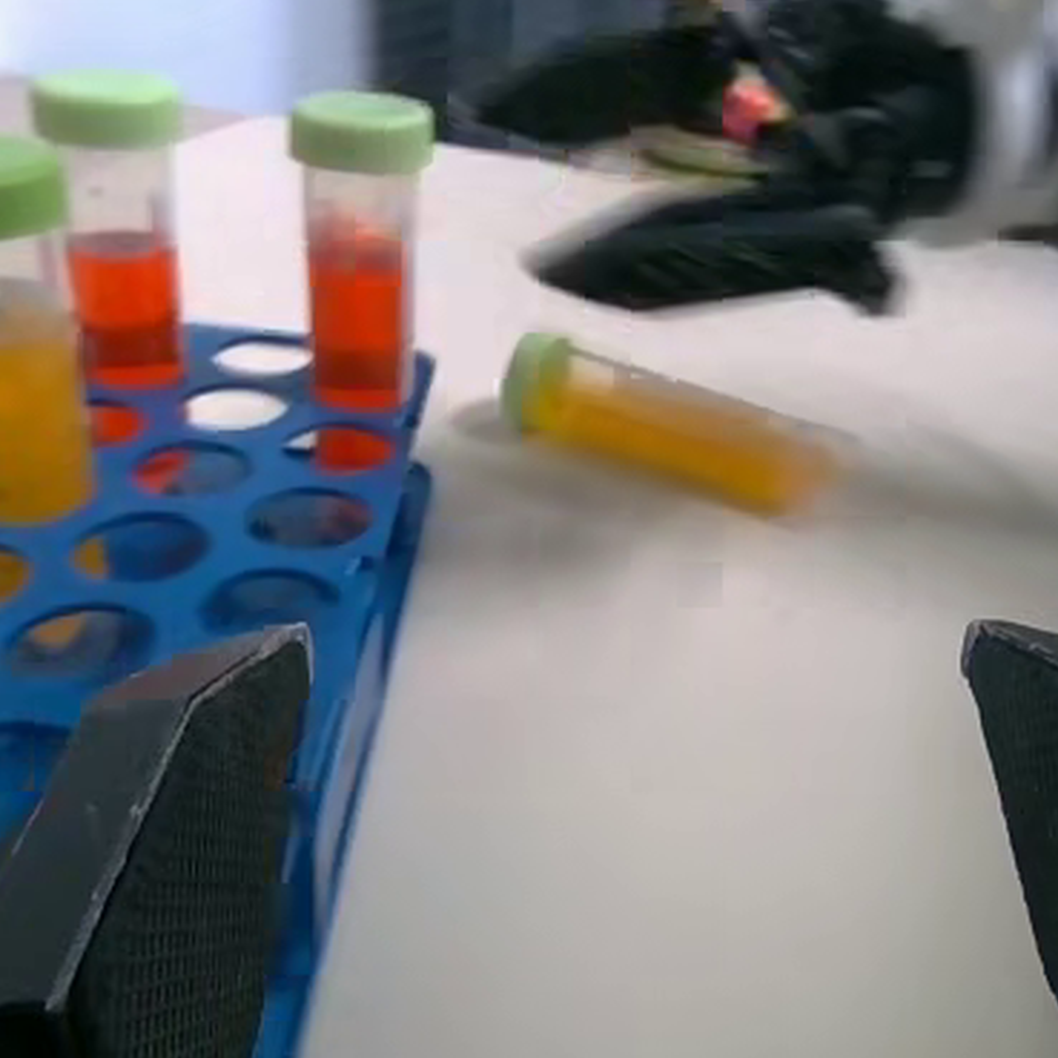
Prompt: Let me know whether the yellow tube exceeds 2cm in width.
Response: Yes.

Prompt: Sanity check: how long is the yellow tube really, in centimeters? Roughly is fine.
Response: 11cm.

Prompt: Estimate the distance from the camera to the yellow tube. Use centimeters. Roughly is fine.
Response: 37cm.

